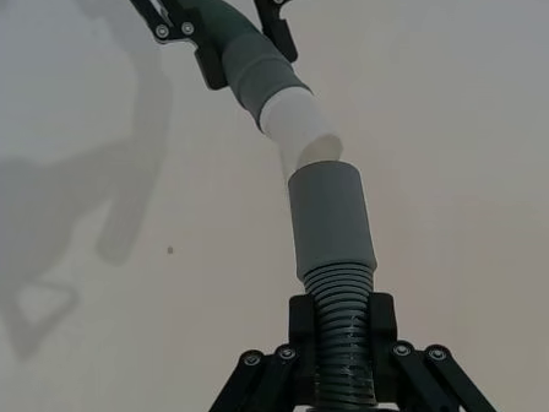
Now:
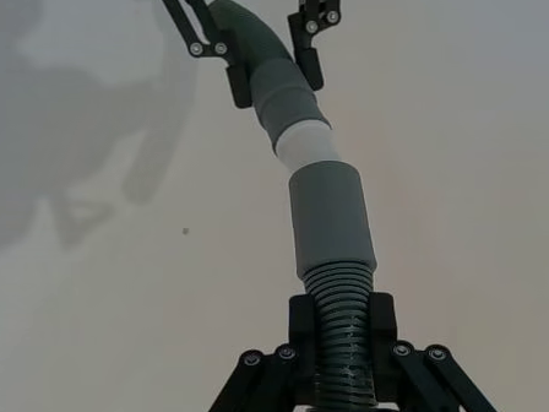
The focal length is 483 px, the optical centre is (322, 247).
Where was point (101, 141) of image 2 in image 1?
[77, 167]
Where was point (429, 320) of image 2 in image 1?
[433, 315]
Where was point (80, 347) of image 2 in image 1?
[75, 384]
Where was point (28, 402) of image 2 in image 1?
out of view
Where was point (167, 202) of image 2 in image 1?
[151, 225]
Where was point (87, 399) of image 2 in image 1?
out of view
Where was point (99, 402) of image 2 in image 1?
out of view
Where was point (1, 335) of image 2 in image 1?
out of view
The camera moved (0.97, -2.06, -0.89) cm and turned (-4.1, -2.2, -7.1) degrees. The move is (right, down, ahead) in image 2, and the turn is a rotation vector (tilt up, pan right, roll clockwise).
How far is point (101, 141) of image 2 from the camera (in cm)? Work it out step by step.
Match in image 1: (77, 167)
Lens distortion: small
Without the rotation = (77, 167) rotated by (4.1, 2.2, 7.1) degrees = (110, 104)
Shift in y = 104 - 141 = -37 px
Pixels from centre = 104 - 247 = -143 px
Depth = (focal length * move down - pixels from centre * move ahead) / shift = (483 * (-2.06) - (-143) * (-0.89)) / (-37) = (-994.98 - 127.27) / (-37) = -1122.25 / (-37) = 30.3 cm
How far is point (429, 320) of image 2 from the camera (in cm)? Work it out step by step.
Match in image 1: (433, 315)
Lens distortion: small
Without the rotation = (433, 315) rotated by (4.1, 2.2, 7.1) degrees = (444, 295)
Shift in y = 295 - 320 = -25 px
Pixels from centre = 295 - 247 = 48 px
Depth = (focal length * move down - pixels from centre * move ahead) / shift = (483 * (-2.06) - 48 * (-0.89)) / (-25) = (-994.98 - (-42.72)) / (-25) = -952.26 / (-25) = 38.1 cm
